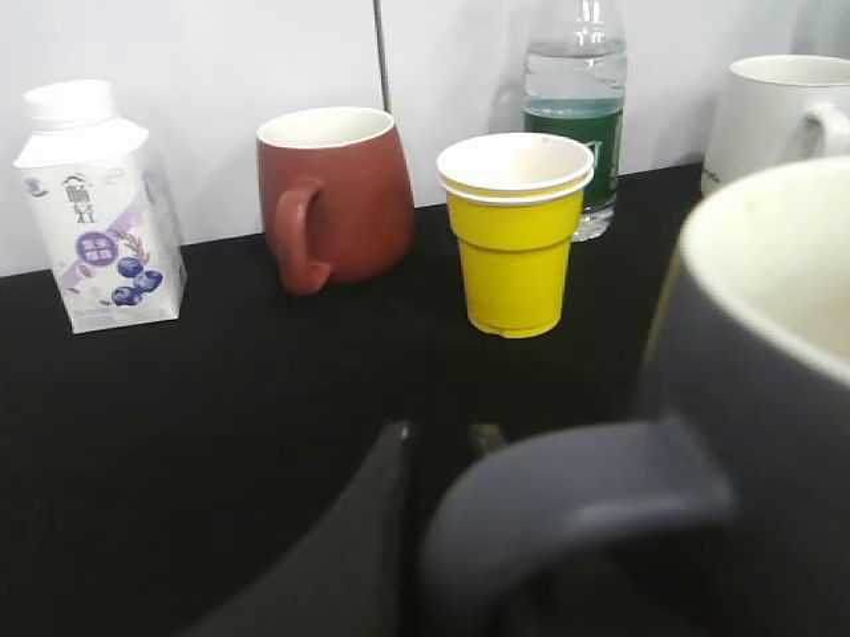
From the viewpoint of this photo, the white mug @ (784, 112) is 37 centimetres away.
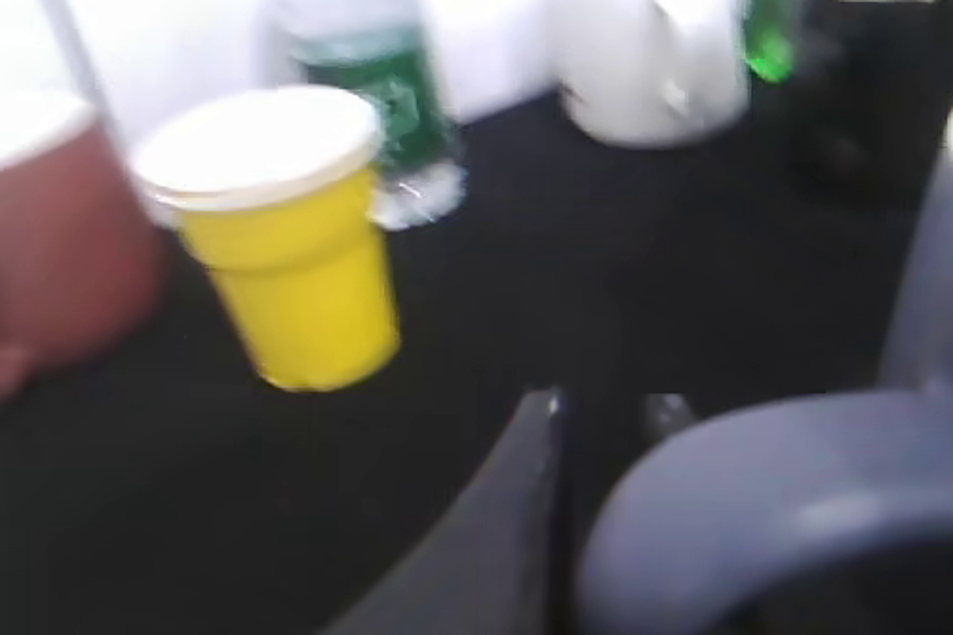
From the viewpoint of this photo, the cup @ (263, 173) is 28 centimetres away.
